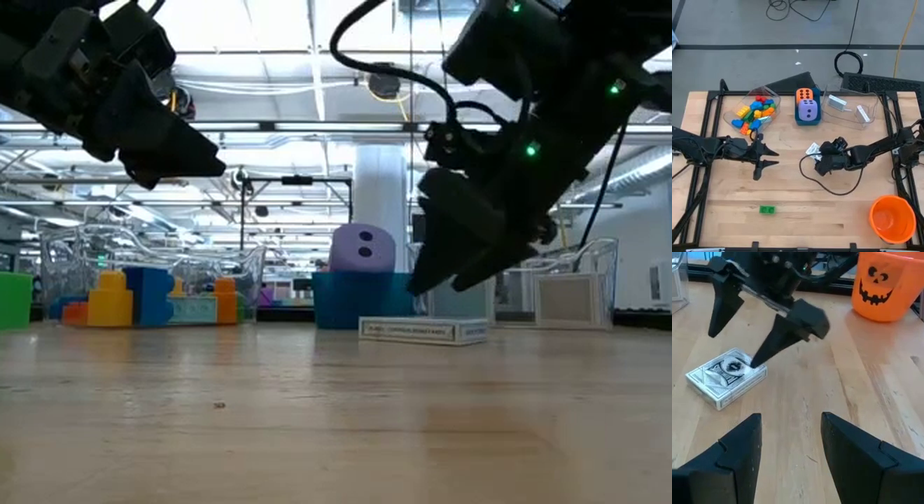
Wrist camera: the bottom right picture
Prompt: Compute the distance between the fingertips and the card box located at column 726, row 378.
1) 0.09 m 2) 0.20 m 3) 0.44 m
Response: 2)

